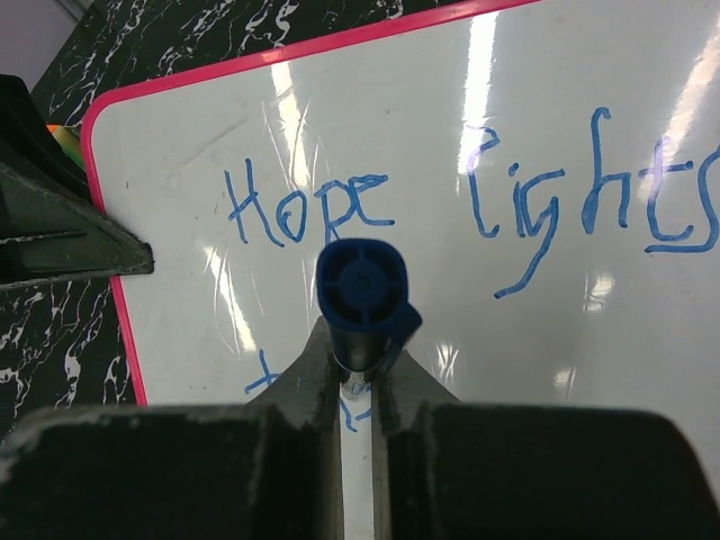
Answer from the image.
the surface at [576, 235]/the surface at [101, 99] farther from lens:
the surface at [101, 99]
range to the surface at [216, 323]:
22.6 centimeters
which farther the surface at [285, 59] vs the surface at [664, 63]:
the surface at [285, 59]
